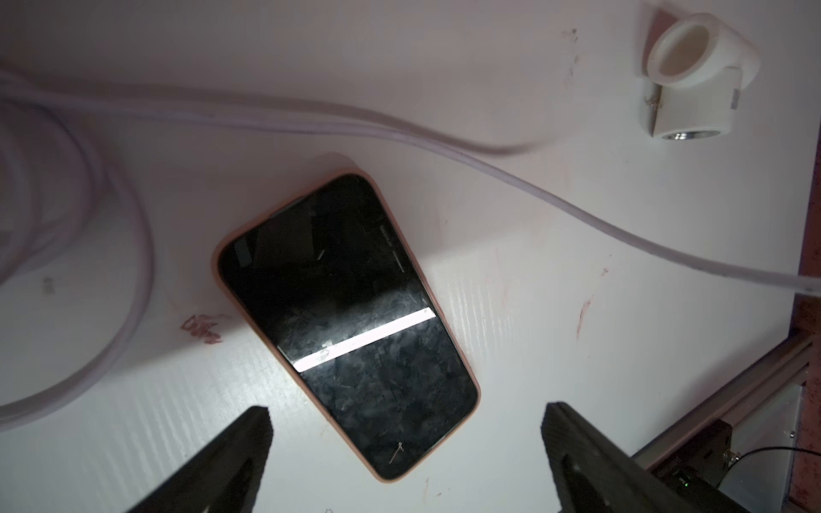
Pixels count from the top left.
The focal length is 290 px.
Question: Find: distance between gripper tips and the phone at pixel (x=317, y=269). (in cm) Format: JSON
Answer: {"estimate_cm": 7}

